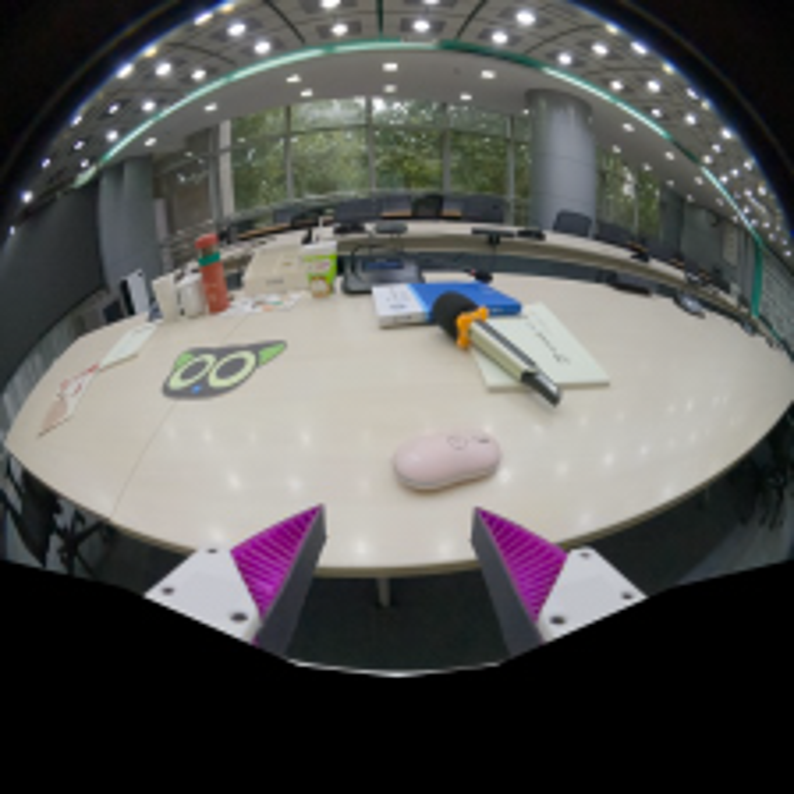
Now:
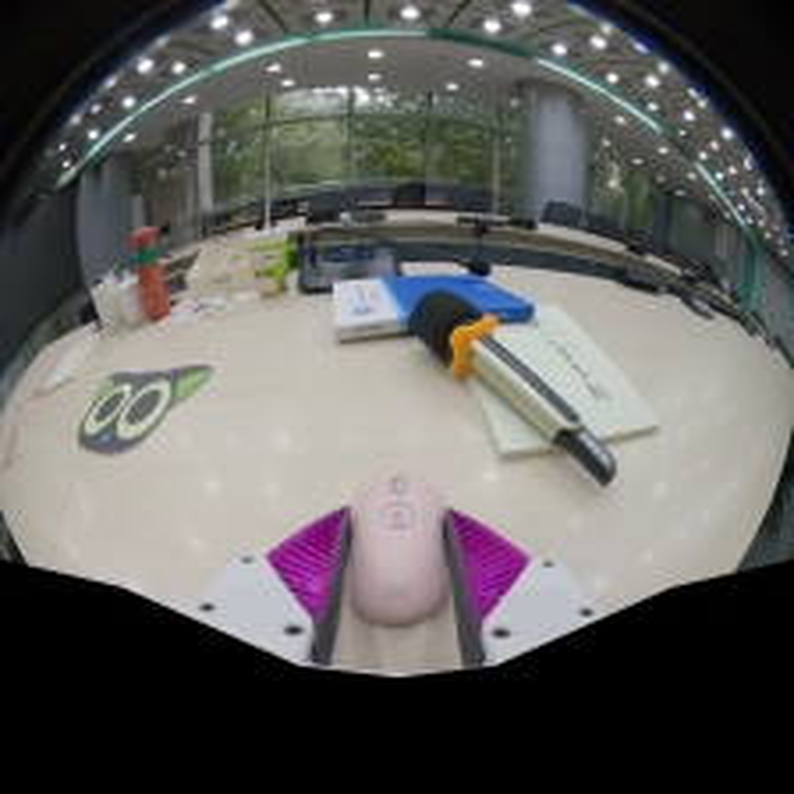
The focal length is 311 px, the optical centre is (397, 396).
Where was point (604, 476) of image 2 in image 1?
[552, 399]
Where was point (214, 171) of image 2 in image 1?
[235, 178]
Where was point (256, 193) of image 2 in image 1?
[279, 200]
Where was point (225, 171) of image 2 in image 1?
[244, 178]
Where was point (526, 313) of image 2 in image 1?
[516, 309]
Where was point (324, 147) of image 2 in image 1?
[342, 154]
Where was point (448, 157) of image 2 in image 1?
[464, 165]
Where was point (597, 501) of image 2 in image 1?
[552, 418]
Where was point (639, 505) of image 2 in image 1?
[586, 425]
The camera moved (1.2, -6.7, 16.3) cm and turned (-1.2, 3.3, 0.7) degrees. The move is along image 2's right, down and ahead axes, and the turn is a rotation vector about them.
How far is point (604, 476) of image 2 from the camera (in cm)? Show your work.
Same point in image 1: (552, 399)
Lens distortion: too large to triangulate
Depth by eye ≈ 19.2 cm
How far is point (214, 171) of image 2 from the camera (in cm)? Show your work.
Same point in image 1: (235, 178)
Lens distortion: too large to triangulate
Depth by eye ≈ 335.8 cm
